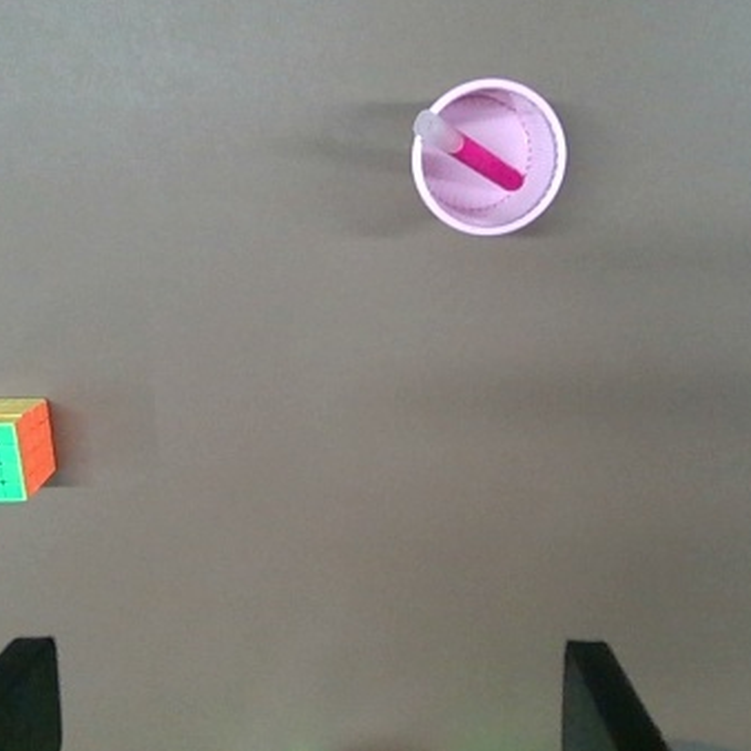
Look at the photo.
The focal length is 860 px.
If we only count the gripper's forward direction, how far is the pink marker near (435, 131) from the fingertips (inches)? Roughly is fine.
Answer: 14
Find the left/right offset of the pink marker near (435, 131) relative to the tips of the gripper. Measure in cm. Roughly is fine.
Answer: right 5
